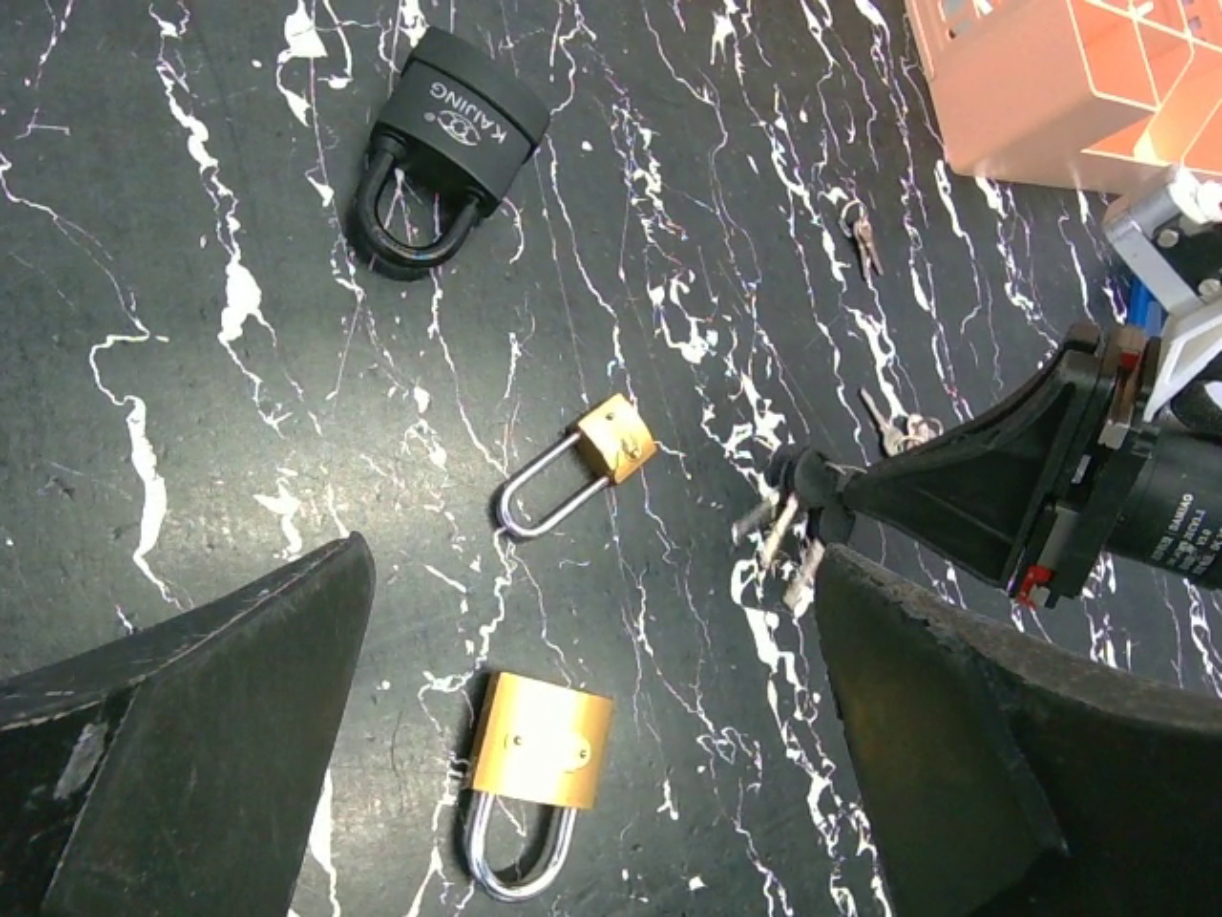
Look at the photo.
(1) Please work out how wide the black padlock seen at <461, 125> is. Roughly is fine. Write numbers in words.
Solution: Five centimetres
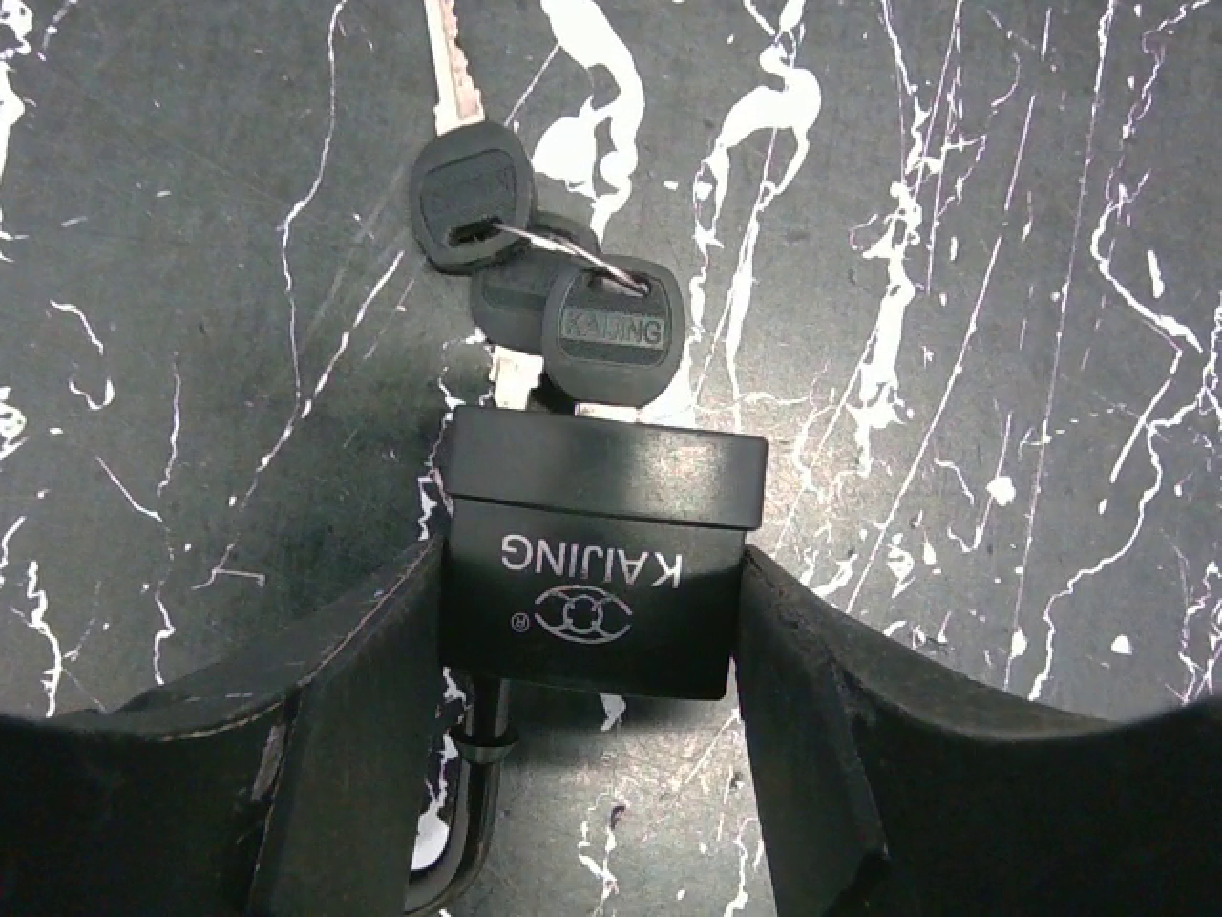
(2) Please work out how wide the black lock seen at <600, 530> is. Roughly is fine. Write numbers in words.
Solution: Five centimetres
